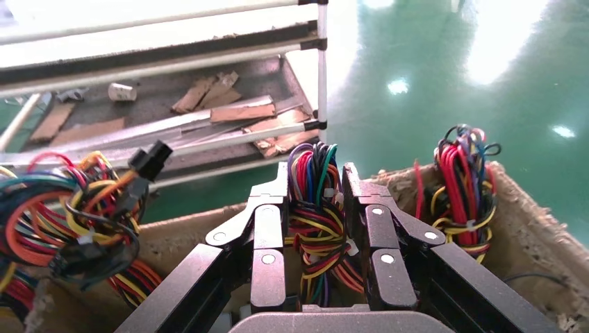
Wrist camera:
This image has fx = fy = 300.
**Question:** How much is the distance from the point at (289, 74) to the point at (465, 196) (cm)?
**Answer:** 124.4

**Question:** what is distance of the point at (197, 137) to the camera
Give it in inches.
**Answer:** 42.4

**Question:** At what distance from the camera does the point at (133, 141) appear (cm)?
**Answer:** 108.3

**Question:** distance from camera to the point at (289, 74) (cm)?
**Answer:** 133.4

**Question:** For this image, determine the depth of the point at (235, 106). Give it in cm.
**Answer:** 119.3

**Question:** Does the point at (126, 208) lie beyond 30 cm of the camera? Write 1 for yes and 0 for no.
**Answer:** 0

